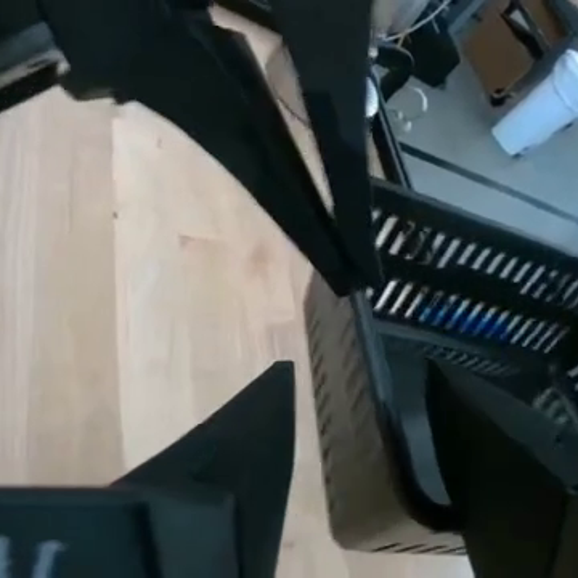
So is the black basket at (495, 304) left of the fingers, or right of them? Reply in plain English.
To center on the black basket, the arm must translate right.
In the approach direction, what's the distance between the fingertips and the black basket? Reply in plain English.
In the gripper's forward direction, the gap from the tips to the black basket measures 9.6 centimetres.
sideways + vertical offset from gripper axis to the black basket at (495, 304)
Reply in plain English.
To line the gripper up with the black basket at (495, 304) in its own frame, it should move 6.3 centimetres to the right and 2.1 centimetres down.
